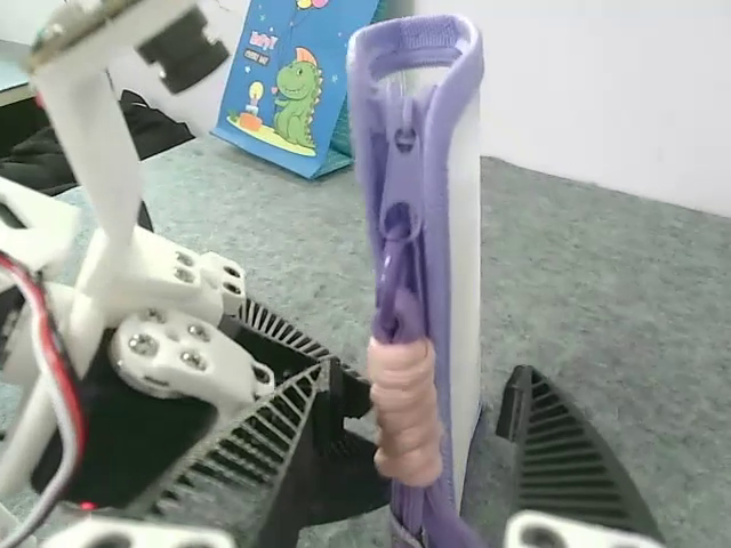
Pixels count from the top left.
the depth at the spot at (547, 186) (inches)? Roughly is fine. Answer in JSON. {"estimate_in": 20}
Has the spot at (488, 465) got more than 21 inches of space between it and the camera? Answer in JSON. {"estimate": false}
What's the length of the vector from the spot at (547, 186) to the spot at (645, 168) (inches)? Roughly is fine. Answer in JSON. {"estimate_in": 3}
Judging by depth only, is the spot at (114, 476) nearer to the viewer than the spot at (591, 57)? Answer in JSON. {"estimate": true}
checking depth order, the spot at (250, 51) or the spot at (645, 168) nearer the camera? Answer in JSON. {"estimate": "spot at (645, 168)"}
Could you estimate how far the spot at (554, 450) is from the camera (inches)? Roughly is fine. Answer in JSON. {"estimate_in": 4}
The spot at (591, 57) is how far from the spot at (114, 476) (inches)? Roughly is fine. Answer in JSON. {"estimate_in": 19}
